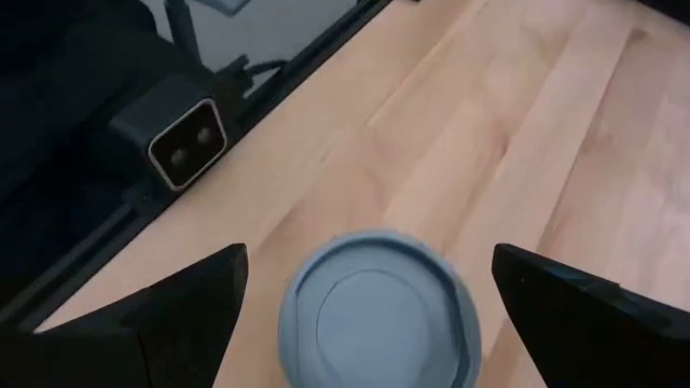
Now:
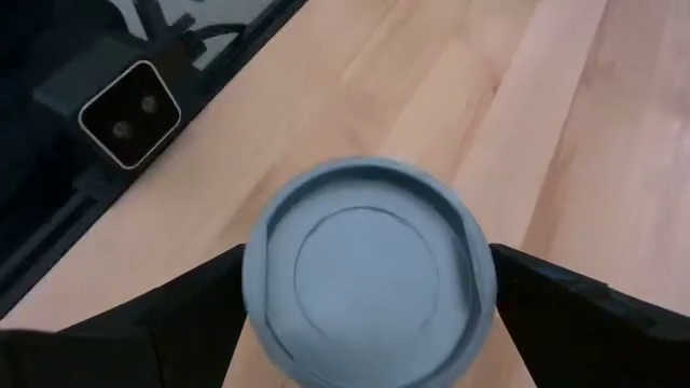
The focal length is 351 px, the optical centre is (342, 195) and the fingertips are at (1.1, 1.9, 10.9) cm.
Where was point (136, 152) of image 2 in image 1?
[184, 175]
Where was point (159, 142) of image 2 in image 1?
[204, 167]
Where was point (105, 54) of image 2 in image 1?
[175, 91]
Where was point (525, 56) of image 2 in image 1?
[533, 122]
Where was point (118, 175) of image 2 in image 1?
[163, 193]
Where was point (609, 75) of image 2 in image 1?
[606, 147]
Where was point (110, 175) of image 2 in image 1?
[156, 192]
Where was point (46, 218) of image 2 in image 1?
[96, 225]
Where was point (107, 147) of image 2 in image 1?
[165, 171]
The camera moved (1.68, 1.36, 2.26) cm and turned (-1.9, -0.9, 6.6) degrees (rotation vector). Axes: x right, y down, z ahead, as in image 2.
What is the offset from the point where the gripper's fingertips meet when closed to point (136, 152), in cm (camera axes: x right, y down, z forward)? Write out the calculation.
Same point in image 1: (184, 175)
Lens distortion: small
With the camera's turn undone = (184, 175) rotated by (1.9, 0.9, -6.6) degrees = (188, 181)
Disparity in x = 188 - 136 = 52 px
Pixels from centre = 188 - 342 = -154 px
Depth = (focal length * move right - pixels from centre * move ahead) / disparity = (351 * 1.68 - (-154) * 2.26) / 52 = (589.68 - (-348.04)) / 52 = 937.72 / 52 = 18.0 cm
Right of the camera ≈ -10.7 cm
Down from the camera ≈ -2.3 cm
From the fingertips = (right, down, depth) - fingertips = (-10.7, -2.3, 18.0) - (1.1, 1.9, 10.9) = (-11.8, -4.2, 7.1) cm
Would the fingertips close on that exact spot? no
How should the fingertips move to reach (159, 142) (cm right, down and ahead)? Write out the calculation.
Same point in image 1: (204, 167)
Lens distortion: small
With the camera's turn undone = (204, 167) rotated by (1.9, 0.9, -6.6) degrees = (207, 171)
Disparity in x = 207 - 159 = 48 px
Pixels from centre = 207 - 342 = -135 px
Depth = (focal length * move right - pixels from centre * move ahead) / disparity = (351 * 1.68 - (-135) * 2.26) / 48 = (589.68 - (-305.1)) / 48 = 894.78 / 48 = 18.6 cm
Right of the camera = (x - centre x) * depth / focal length = (159 - 342) * 18.6 / 351 = -9.7 cm
Down from the camera = (y - centre y) * depth / focal length = (142 - 195) * 18.6 / 351 = -2.8 cm
From the fingertips = (right, down, depth) - fingertips = (-9.7, -2.8, 18.6) - (1.1, 1.9, 10.9) = (-10.8, -4.7, 7.7) cm
Would the fingertips close on that exact spot? no
